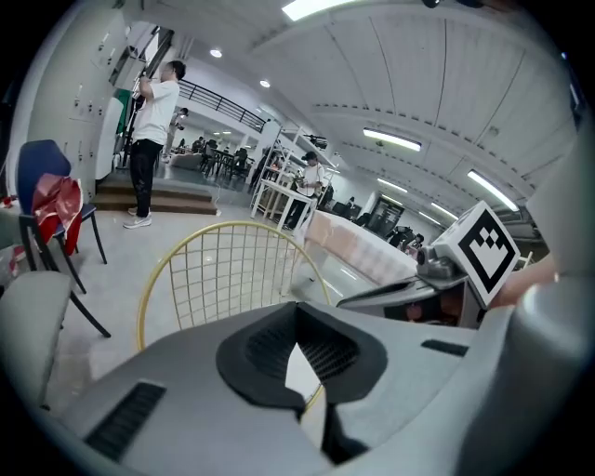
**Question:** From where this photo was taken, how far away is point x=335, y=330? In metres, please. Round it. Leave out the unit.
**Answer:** 0.07

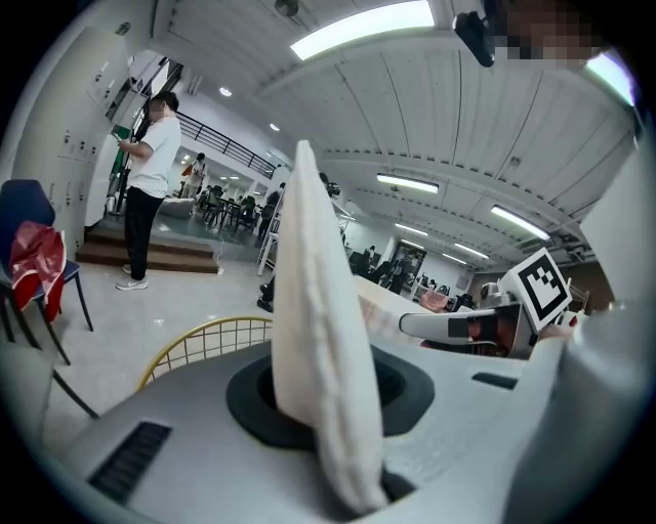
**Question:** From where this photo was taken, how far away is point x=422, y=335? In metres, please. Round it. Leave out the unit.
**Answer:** 0.14

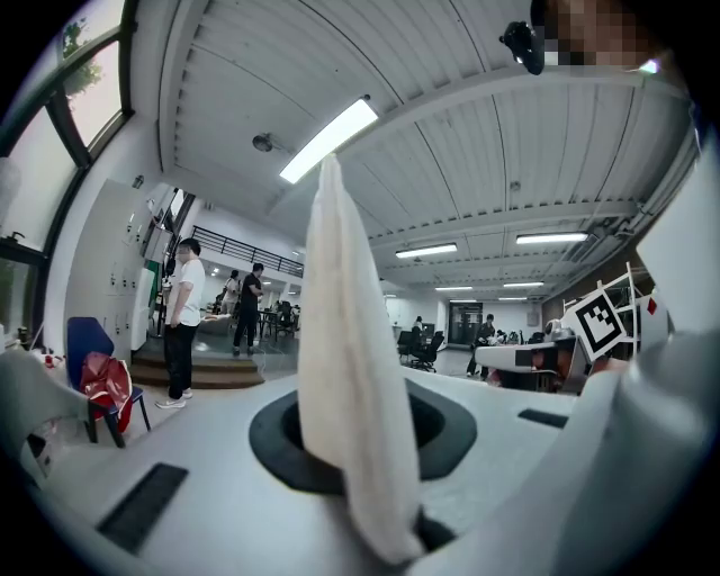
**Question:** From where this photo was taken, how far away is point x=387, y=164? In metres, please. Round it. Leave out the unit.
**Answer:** 1.69

